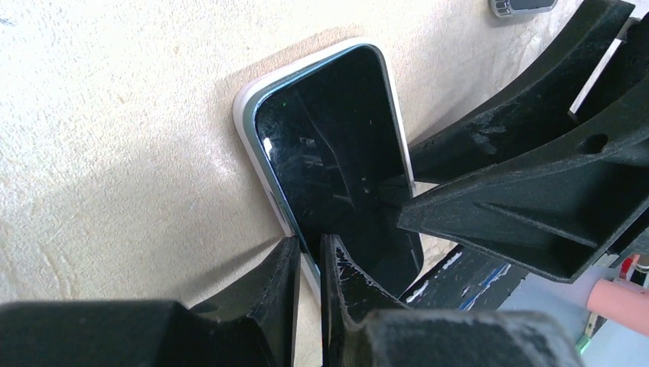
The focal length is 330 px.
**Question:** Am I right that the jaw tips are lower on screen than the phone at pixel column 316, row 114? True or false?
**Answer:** True.

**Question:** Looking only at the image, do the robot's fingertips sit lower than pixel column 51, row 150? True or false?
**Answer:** True.

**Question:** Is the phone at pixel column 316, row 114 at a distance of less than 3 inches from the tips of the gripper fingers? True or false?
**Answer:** True.

